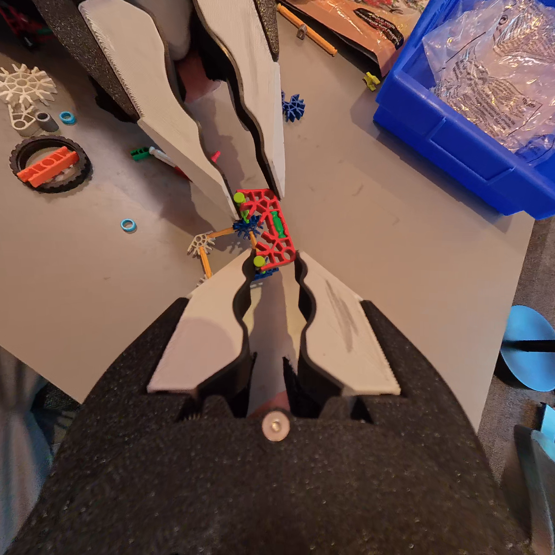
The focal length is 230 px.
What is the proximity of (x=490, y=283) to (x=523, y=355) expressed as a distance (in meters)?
1.236

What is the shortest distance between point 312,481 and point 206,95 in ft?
0.927

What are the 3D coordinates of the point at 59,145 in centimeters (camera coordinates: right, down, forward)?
(-16.3, -9.8, 17.4)

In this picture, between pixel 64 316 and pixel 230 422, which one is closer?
pixel 230 422

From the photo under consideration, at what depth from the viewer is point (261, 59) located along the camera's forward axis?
0.365 feet

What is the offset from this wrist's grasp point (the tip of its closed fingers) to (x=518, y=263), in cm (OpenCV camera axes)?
(25.7, 0.0, 9.6)

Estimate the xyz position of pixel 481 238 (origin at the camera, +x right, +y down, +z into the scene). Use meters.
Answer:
(0.216, -0.042, 0.247)

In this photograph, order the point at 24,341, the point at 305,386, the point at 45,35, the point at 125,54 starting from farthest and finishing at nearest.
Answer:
the point at 45,35 → the point at 24,341 → the point at 125,54 → the point at 305,386

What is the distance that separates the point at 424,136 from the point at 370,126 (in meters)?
0.058

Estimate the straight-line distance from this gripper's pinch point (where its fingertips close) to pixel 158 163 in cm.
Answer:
13.1

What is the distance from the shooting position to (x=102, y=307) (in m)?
0.154

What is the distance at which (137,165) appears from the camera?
0.186 meters

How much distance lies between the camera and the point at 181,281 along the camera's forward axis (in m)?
0.170

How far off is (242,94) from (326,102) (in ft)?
0.603

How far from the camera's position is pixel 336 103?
10.04 inches

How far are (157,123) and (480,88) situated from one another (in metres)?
0.308

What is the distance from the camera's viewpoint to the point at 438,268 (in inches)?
8.80

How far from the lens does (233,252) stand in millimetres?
184

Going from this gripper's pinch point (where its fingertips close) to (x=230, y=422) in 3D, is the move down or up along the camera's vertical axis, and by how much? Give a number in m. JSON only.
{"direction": "down", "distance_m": 0.047}

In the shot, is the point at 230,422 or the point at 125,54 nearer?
the point at 230,422

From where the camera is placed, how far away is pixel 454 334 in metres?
0.207

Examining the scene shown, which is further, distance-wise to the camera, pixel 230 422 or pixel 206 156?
pixel 206 156

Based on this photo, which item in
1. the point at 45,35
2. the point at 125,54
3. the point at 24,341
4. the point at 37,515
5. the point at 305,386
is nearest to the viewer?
the point at 37,515

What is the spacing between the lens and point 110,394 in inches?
2.41

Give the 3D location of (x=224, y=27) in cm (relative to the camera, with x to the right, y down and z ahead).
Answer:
(-2.4, -11.2, 10.4)

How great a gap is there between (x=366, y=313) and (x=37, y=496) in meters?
0.371

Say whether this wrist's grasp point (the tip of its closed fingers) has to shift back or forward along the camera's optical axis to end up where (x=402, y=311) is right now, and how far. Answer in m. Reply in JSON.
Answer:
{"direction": "forward", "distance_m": 0.050}
